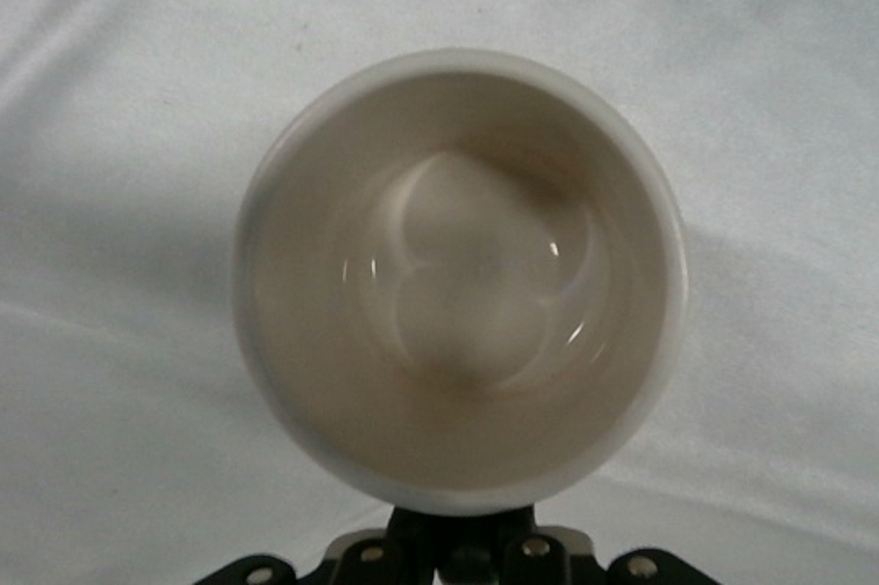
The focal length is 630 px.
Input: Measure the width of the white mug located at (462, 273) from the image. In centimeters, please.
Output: 10.7 cm wide.
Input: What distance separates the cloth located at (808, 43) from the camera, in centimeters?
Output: The depth is 23.6 cm.
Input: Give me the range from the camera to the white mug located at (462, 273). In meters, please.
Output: 0.213 m, roughly.
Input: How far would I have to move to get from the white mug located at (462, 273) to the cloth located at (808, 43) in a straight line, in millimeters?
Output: approx 157 mm
